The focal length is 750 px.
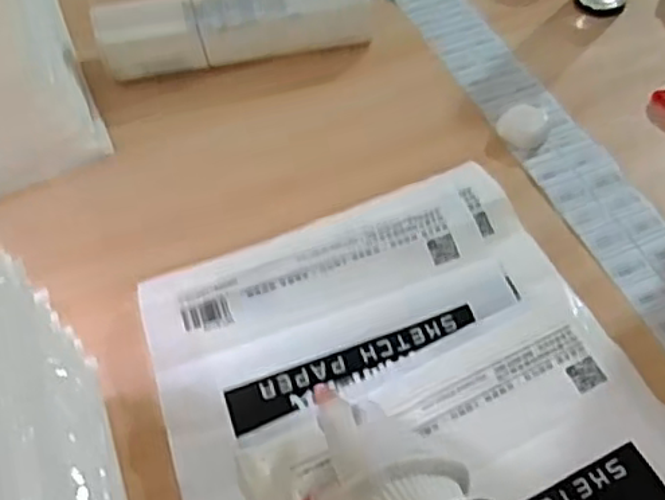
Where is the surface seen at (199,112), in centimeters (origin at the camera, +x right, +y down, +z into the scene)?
(-16.5, -17.3, 94.8)

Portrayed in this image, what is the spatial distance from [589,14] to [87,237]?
666mm

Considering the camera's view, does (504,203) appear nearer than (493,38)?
Yes

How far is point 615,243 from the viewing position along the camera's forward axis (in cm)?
65.9

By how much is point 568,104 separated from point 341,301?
14.61 inches

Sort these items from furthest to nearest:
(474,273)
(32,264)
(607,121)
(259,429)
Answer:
(32,264), (607,121), (474,273), (259,429)

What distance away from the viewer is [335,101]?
3.086ft

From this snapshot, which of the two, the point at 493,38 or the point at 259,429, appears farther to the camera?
the point at 493,38

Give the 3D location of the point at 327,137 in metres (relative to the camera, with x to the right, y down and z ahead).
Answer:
(-0.006, -0.144, 0.959)

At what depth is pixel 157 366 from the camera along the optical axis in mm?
606

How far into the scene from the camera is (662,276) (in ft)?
2.07

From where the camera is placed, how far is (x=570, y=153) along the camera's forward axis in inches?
28.50

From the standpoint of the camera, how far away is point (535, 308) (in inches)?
23.70

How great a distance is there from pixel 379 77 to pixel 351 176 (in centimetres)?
13.4

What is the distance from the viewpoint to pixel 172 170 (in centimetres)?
96.1

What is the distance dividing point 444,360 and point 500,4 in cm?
49.4

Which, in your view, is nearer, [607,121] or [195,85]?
[607,121]

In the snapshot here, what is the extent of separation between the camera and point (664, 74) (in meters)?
0.77

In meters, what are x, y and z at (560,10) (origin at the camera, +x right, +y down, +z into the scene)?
(0.277, -0.292, 0.881)

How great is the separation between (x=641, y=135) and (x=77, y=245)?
2.171 ft

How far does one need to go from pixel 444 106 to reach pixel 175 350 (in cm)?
46.1

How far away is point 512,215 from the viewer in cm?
65.9

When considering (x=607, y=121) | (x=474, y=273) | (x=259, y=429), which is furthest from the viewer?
(x=607, y=121)
